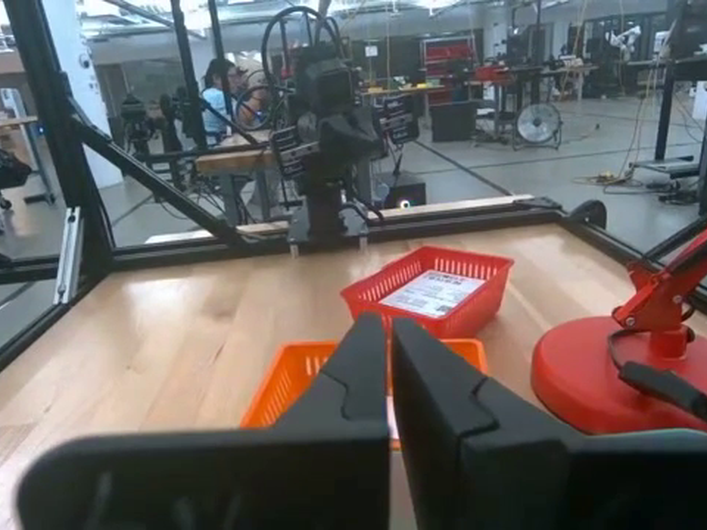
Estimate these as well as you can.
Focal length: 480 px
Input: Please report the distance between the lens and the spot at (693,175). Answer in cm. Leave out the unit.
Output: 366.7
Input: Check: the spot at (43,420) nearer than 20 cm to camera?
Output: No
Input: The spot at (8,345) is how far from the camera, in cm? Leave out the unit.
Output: 54.8
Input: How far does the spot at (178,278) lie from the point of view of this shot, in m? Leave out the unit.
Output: 0.706
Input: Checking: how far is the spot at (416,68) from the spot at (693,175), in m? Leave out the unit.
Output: 2.476
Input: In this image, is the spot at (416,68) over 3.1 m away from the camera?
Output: Yes
